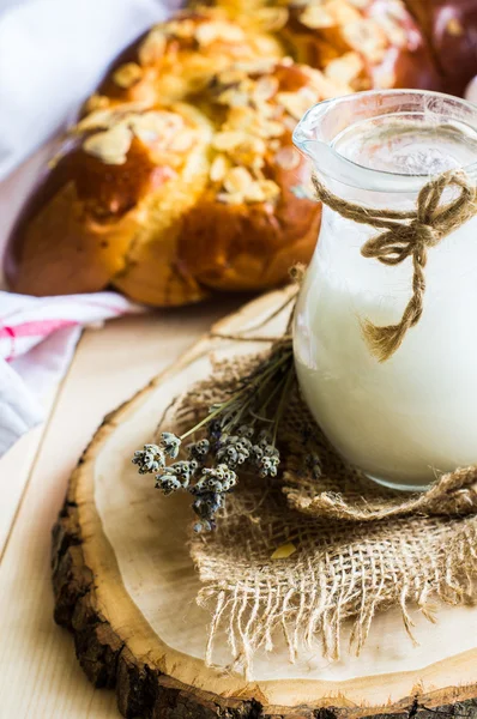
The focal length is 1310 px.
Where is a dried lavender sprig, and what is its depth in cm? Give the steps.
Pixel: (227, 440)
Opposite edges: (169, 493), (291, 351)
Apparent size = √((291 − 169)² + (493 − 351)²) = 187 px
True size ≈ 7.5 cm
Depth = focal length × true size / apparent size = 1310 × 7.5 / 187 = 52.5 cm
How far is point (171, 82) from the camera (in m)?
0.702
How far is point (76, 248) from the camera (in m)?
0.676
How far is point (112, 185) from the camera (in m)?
0.665
